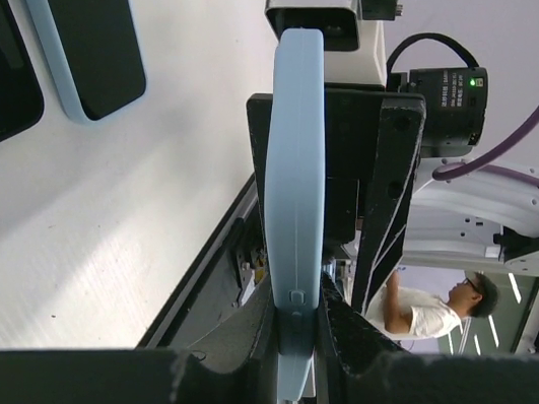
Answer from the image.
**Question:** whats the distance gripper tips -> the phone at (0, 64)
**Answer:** around 170 mm

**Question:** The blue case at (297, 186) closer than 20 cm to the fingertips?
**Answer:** yes

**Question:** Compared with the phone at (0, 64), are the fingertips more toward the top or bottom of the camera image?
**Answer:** bottom

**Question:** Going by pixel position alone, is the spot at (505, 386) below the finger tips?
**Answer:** yes

